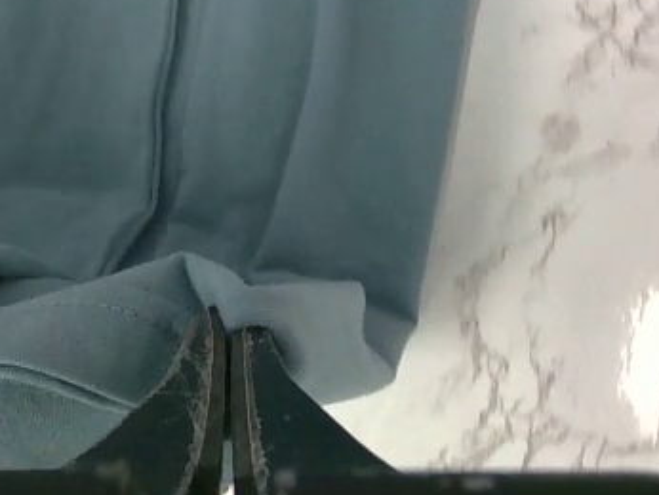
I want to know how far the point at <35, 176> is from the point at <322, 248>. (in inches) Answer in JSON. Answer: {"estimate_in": 5.3}
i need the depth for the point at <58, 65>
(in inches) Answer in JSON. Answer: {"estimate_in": 12.2}
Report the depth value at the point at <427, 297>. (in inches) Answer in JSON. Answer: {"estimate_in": 11.2}
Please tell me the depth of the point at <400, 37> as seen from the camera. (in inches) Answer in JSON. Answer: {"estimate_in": 10.7}
